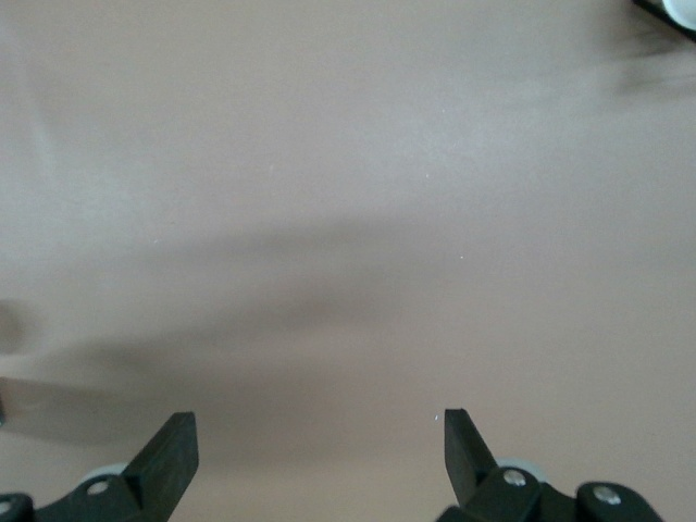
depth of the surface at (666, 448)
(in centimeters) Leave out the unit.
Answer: 56.8
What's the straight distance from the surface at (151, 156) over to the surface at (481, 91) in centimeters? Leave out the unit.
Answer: 41.7
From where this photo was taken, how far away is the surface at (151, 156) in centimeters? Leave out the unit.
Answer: 53.7
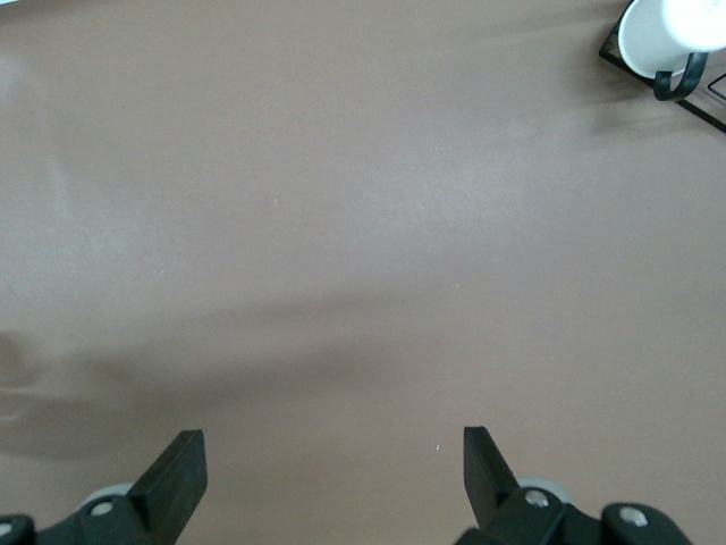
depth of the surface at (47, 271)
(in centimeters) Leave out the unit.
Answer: 60.8
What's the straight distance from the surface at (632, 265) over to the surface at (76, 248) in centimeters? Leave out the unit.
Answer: 75.1
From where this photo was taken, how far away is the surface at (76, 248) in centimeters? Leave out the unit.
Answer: 60.3
